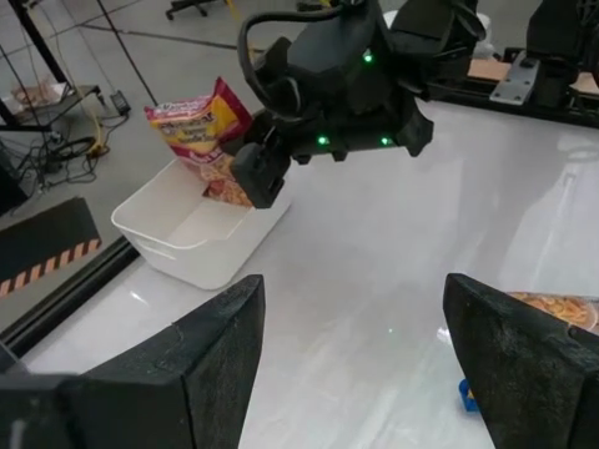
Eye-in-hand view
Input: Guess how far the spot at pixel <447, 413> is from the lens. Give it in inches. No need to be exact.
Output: About 13 inches.
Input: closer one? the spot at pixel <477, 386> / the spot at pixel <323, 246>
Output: The spot at pixel <477, 386>.
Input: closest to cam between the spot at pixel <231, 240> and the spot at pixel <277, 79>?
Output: The spot at pixel <277, 79>.
